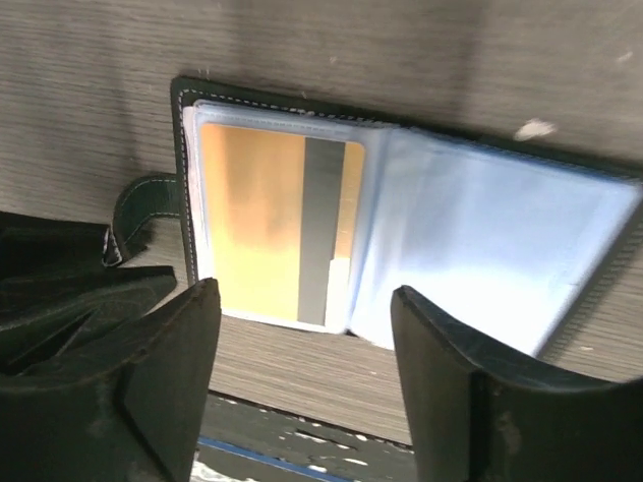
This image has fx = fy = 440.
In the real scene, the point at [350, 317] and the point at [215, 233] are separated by 6.5 centimeters, point to point.
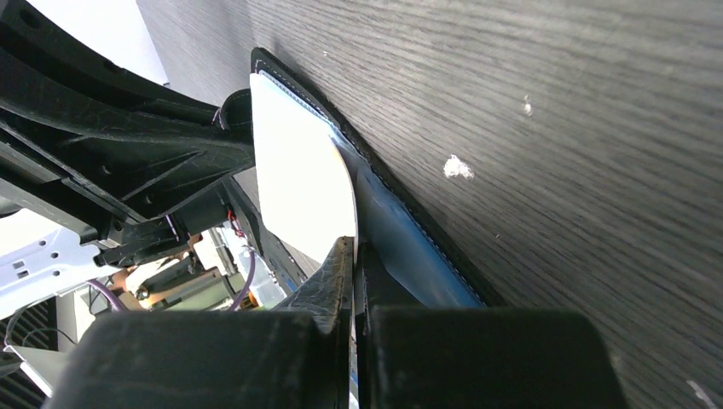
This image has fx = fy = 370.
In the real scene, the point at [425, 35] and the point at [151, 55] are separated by 66.7 centimeters, point to point.
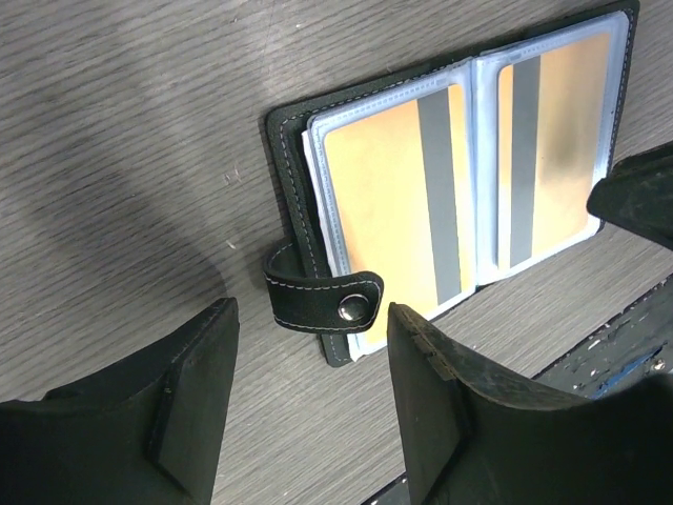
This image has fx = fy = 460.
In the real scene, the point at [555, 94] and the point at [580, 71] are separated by 1.4 centimeters, point to point.
